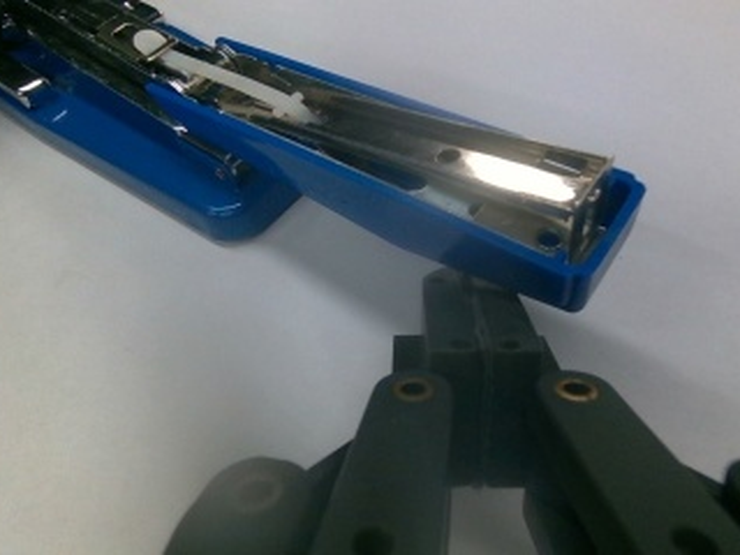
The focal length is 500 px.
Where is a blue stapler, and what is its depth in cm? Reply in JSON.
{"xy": [225, 130], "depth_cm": 11.4}
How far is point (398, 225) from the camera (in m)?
0.099
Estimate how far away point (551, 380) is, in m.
0.069
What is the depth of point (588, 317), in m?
0.118
